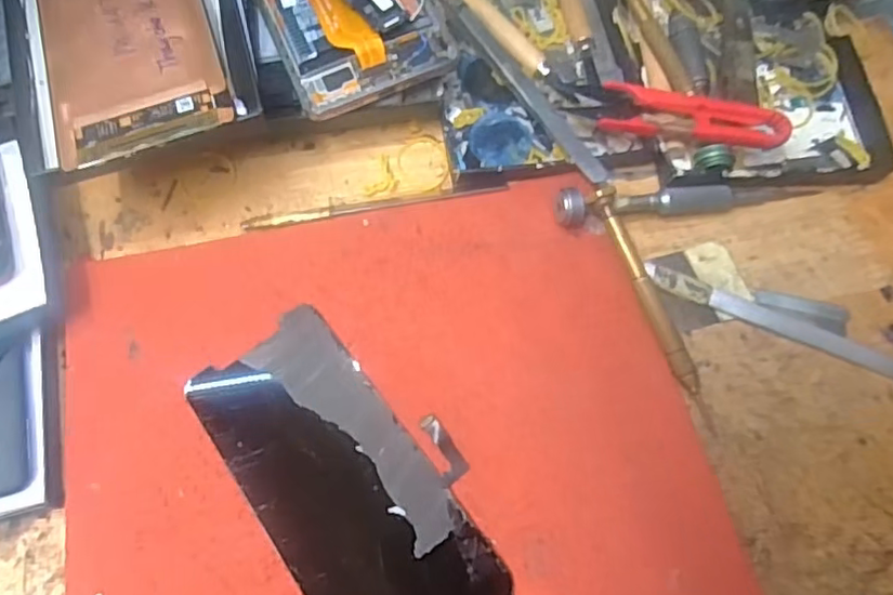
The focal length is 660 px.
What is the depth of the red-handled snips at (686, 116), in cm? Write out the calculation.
Edge pixels: (562, 100), (792, 131)
Actual span ≈ 11.1 cm
Apparent span = sqrt((792 - 562)^2 + (131 - 100)^2) = 232 px
Distance = focal length * actual span / apparent span = 660 * 11.1 / 232 = 31.6 cm
